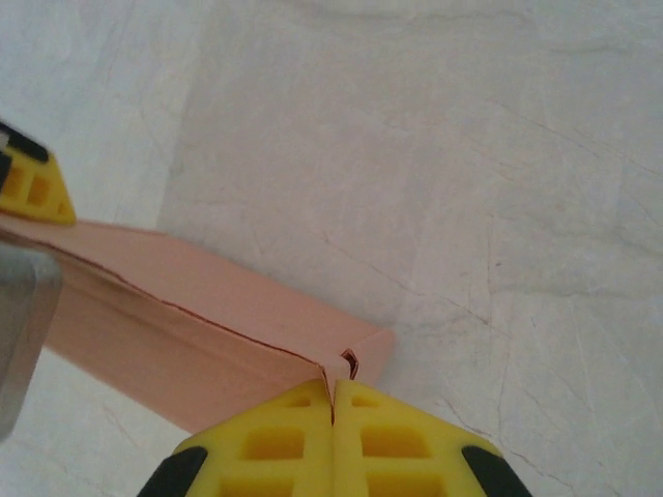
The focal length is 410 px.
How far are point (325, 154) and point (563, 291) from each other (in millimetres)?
151

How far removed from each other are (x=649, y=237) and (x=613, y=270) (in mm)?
25

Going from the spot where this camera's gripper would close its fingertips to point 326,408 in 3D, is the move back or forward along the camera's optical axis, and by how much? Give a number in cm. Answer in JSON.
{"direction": "back", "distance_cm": 1.7}

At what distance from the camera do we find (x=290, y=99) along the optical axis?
262 mm

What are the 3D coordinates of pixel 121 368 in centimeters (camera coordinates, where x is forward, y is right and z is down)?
(12.8, -6.5, 3.7)

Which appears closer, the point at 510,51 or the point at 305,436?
the point at 305,436

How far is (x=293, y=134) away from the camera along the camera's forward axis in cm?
25.6

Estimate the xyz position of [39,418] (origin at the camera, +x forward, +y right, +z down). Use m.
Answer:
(0.245, -0.174, 0.103)

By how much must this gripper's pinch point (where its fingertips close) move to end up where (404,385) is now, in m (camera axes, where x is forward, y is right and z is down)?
(0.119, 0.039, 0.036)

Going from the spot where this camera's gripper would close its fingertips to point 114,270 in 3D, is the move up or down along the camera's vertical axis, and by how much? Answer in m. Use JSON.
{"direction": "up", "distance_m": 0.028}

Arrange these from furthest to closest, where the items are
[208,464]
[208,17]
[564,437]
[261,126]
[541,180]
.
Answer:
[208,17]
[261,126]
[541,180]
[564,437]
[208,464]

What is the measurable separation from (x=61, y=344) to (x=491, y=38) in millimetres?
271

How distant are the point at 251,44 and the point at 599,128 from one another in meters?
0.222

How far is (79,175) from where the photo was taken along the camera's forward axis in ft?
0.915

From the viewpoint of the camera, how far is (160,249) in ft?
0.655

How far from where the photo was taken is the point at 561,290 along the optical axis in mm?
208

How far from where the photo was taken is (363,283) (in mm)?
228

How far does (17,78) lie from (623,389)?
0.444 metres

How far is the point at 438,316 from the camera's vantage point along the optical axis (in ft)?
0.711

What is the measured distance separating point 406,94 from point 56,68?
263mm

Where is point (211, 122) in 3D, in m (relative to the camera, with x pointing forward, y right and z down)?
(0.269, -0.076, -0.084)

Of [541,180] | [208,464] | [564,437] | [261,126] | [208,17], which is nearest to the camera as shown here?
[208,464]

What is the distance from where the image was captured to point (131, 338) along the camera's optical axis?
128mm

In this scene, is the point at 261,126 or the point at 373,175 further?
the point at 261,126

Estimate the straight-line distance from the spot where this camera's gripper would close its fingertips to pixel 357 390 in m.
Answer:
0.012

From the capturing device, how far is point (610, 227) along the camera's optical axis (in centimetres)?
21.0

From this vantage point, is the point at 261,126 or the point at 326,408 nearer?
the point at 326,408
